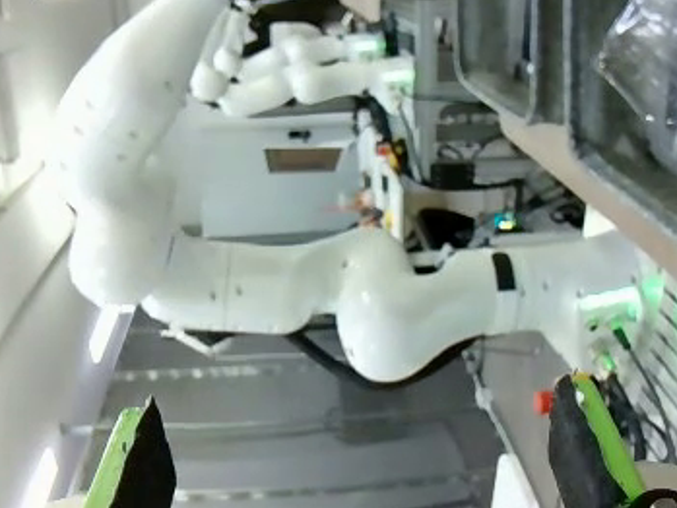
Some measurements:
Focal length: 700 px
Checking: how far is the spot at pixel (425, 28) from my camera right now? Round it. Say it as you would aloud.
seven feet

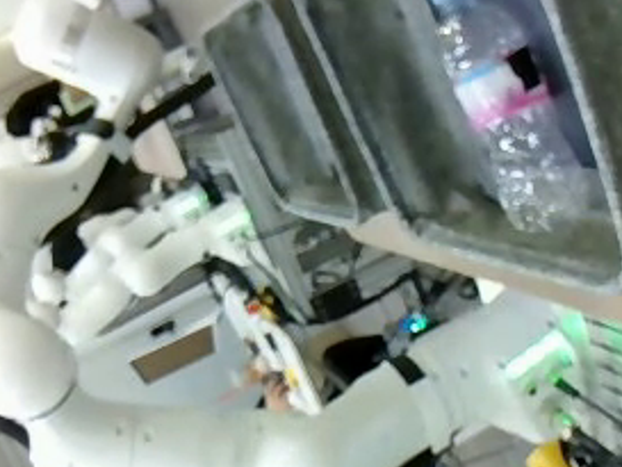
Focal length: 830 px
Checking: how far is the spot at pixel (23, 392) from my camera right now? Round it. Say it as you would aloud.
three feet

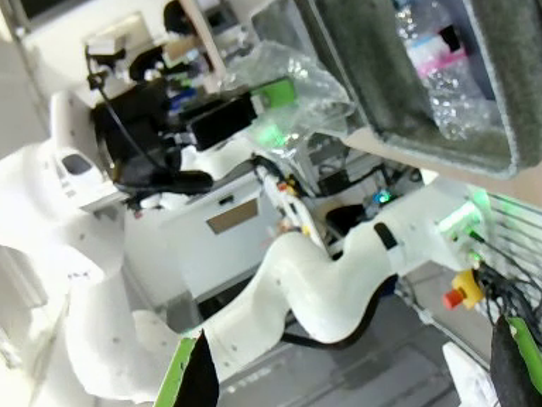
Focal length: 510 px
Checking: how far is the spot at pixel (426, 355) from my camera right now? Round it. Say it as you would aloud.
thirteen feet

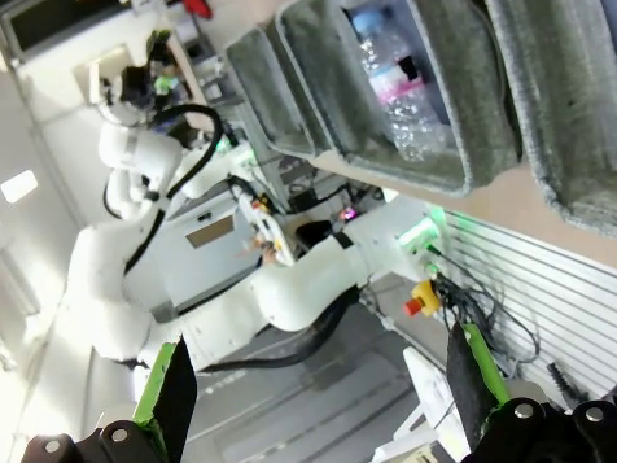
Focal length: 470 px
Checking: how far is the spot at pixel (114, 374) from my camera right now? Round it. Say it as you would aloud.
thirteen feet

